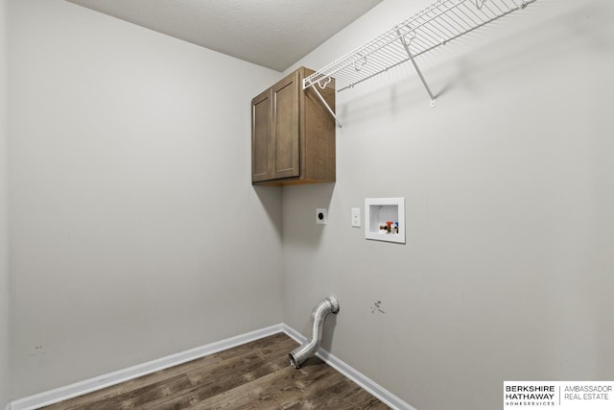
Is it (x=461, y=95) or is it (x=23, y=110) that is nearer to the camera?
(x=461, y=95)

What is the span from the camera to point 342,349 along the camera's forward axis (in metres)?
2.00

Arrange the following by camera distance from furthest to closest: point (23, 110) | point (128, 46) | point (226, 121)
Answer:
point (226, 121)
point (128, 46)
point (23, 110)

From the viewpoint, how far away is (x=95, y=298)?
6.02ft

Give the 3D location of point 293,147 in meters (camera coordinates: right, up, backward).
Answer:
(-0.10, 0.40, -1.93)

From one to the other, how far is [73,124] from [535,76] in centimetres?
247

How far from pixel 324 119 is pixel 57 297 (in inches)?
81.1

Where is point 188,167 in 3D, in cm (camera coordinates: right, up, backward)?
(-92, 29, -218)

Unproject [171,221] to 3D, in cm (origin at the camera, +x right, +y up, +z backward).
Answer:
(-102, -12, -210)

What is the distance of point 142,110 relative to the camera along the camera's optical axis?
2.00 metres

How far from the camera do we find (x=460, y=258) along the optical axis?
52.9 inches

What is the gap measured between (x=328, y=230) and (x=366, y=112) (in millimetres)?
883

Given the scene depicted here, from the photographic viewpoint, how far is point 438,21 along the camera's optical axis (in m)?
1.38

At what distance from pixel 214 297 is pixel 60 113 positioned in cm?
163

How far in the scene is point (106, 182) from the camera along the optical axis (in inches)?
73.4

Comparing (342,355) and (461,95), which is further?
(342,355)

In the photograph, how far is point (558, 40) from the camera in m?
1.05

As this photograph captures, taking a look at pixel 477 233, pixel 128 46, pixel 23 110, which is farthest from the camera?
pixel 128 46

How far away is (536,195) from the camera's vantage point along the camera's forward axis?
3.60 ft

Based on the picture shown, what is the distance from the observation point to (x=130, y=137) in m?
1.95

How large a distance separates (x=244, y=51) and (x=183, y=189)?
1.24m

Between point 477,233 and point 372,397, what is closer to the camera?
point 477,233

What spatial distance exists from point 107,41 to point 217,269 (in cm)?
178
